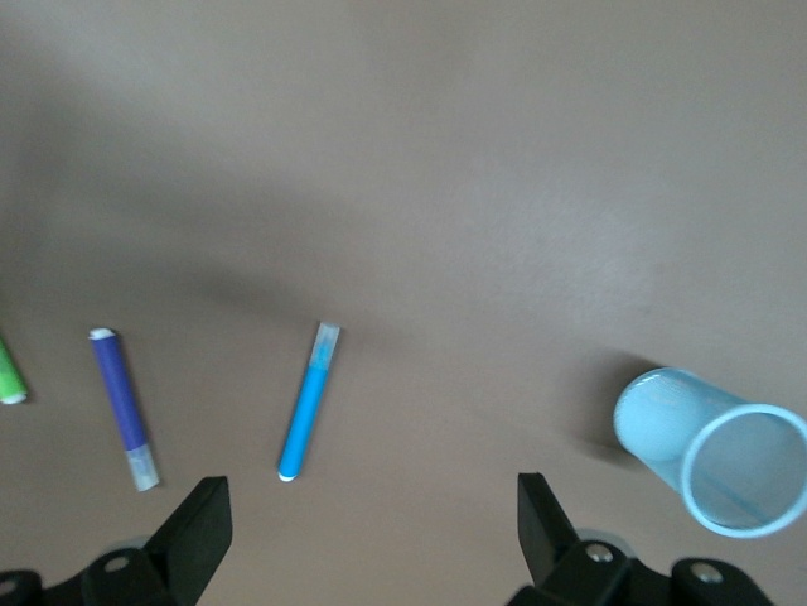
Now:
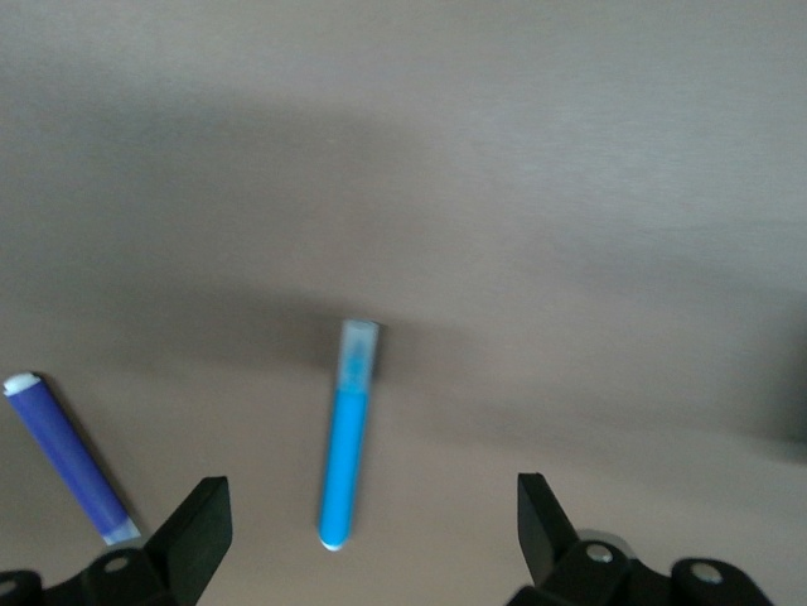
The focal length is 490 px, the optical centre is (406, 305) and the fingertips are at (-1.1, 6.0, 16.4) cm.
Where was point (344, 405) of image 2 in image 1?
[311, 376]
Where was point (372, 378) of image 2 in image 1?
[332, 359]
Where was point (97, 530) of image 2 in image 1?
[123, 447]
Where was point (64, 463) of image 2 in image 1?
[115, 394]
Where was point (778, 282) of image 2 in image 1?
[587, 333]
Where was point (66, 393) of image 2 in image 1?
[127, 346]
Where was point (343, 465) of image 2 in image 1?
[304, 415]
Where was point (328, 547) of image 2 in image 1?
[282, 478]
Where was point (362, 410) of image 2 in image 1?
[322, 381]
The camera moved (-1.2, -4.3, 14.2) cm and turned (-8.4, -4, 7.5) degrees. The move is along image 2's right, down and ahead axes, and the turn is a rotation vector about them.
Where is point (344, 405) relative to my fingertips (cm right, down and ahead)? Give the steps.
Match in image 1: (311, 376)
Lens distortion: small
Corrected for the turn = (311, 376) rotated by (8.4, 4, -7.5) degrees = (352, 313)
Shift in y = 313 - 405 = -92 px
Pixels from centre = 313 - 305 = 8 px
Depth = (focal length * move down - pixels from centre * move ahead) / shift = (490 * (-4.3) - 8 * 14.2) / (-92) = (-2107 - 113.6) / (-92) = -2220.6 / (-92) = 24.1 cm
Right of the camera = (x - centre x) * depth / focal length = (344 - 406) * 24.1 / 490 = -3.0 cm
Down from the camera = (y - centre y) * depth / focal length = (405 - 305) * 24.1 / 490 = 4.9 cm
Offset = (right, down, depth) - fingertips = (-3.0, 4.9, 24.1) - (-1.1, 6.0, 16.4) = (-1.9, -1.1, 7.7) cm
Would closing now pinch that exact spot? no
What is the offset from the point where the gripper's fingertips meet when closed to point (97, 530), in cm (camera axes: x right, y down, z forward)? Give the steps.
Match in image 1: (123, 447)
Lens distortion: small
Corrected for the turn = (123, 447) rotated by (8.4, 4, -7.5) degrees = (190, 399)
Shift in y = 399 - 530 = -131 px
Pixels from centre = 399 - 305 = 94 px
Depth = (focal length * move down - pixels from centre * move ahead) / shift = (490 * (-4.3) - 94 * 14.2) / (-131) = (-2107 - 1334.8) / (-131) = -3441.8 / (-131) = 26.3 cm
Right of the camera ~ -16.8 cm
Down from the camera ~ 12.3 cm
Offset = (right, down, depth) - fingertips = (-16.8, 12.3, 26.3) - (-1.1, 6.0, 16.4) = (-15.7, 6.3, 9.9) cm
Would closing now pinch that exact spot? no
